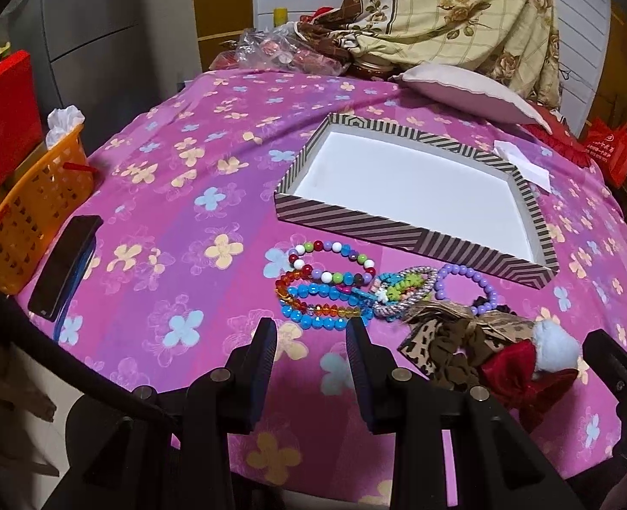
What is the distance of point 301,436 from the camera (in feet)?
0.510

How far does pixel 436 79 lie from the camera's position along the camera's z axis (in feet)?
1.444

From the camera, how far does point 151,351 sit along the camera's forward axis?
7.34 inches

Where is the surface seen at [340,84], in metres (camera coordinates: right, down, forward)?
(0.072, -0.445, 0.586)

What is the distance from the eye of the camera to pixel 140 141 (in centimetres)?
42.7

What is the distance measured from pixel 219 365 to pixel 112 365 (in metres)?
0.111

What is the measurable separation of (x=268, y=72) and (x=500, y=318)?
869 millimetres

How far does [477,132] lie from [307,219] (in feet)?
1.701

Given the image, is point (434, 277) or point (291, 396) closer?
point (291, 396)

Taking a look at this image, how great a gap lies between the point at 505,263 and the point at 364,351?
22.0 centimetres

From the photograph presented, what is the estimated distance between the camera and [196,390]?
0.220 ft

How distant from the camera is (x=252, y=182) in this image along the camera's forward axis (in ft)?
1.061

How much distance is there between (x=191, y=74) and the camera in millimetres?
1180

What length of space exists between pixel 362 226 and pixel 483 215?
190mm

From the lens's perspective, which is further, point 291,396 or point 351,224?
point 351,224

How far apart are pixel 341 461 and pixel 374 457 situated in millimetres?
23

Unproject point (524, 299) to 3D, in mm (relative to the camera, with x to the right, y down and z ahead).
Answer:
(236, 49, 222)

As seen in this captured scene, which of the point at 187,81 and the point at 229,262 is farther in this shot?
the point at 187,81

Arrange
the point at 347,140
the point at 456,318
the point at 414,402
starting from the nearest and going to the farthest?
the point at 414,402
the point at 456,318
the point at 347,140

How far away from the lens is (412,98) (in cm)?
56.3

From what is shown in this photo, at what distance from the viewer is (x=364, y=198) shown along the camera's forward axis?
304 millimetres

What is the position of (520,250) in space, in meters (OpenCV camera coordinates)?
(0.267, -0.006, 0.264)

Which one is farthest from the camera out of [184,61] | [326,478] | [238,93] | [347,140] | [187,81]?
[187,81]
